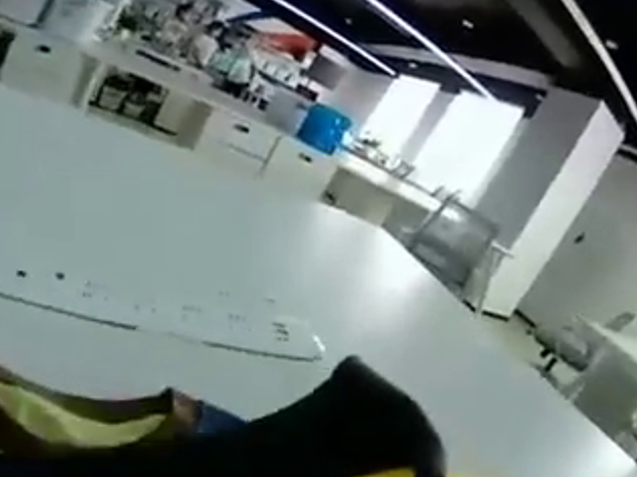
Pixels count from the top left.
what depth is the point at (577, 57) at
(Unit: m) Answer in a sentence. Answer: The depth is 3.41 metres.
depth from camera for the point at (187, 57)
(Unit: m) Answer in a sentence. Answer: That's 5.33 metres.
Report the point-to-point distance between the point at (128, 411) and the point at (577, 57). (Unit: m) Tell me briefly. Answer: About 4.55 metres apart.
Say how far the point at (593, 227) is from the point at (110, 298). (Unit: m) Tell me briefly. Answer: Somewhere around 5.37 metres.
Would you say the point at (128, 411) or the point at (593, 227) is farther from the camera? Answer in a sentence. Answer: The point at (593, 227) is deeper.
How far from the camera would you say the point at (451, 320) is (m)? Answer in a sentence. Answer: The depth is 0.67 metres.
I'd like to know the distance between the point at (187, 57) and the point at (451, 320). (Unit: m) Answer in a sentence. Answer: It's about 5.75 metres.
